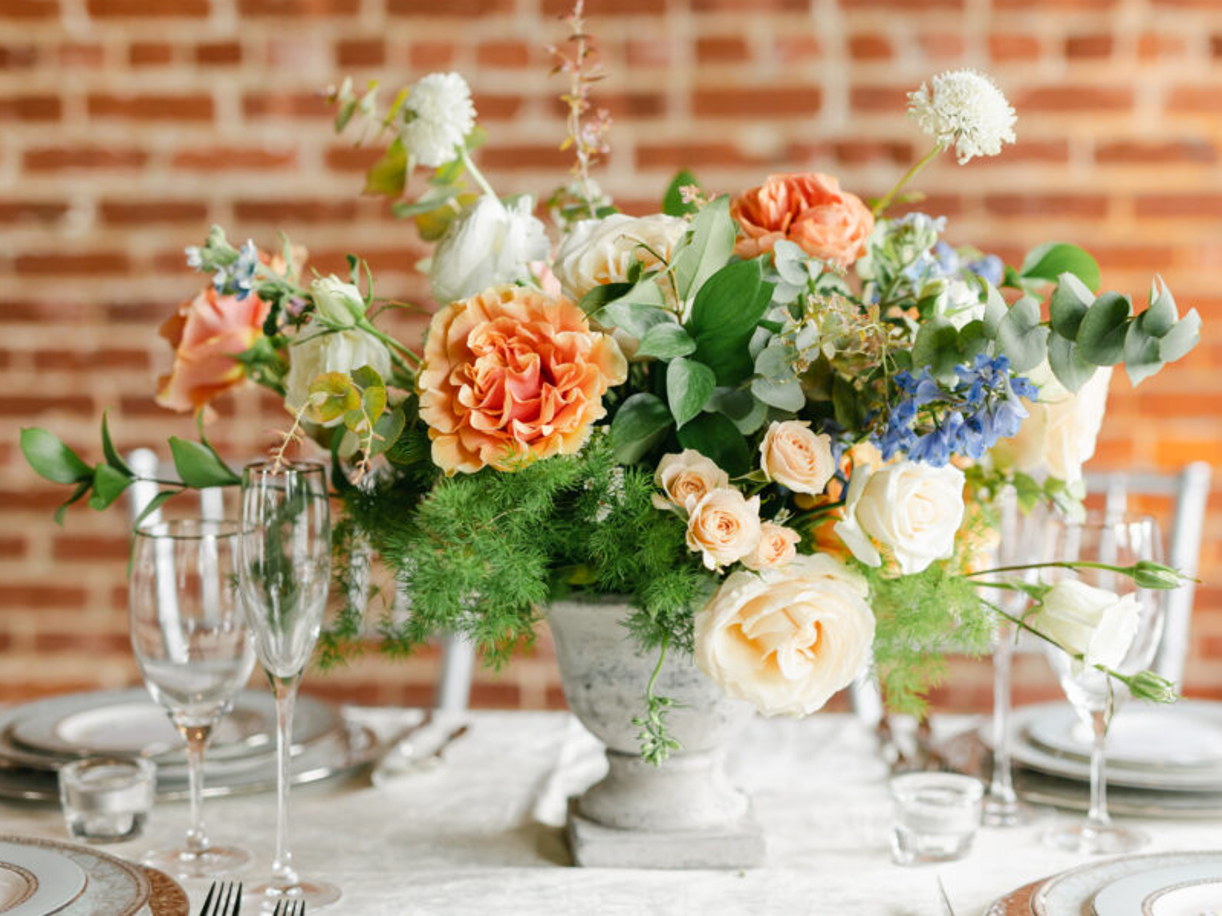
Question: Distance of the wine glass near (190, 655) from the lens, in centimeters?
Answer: 142.7 centimeters.

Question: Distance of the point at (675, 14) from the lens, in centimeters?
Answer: 242.4 centimeters.

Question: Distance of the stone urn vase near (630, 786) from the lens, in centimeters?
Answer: 147.0 centimeters.

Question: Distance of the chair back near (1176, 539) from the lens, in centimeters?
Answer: 206.8 centimeters.

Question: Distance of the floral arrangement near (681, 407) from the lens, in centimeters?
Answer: 136.4 centimeters.

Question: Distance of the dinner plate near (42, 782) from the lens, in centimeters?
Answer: 157.6 centimeters.

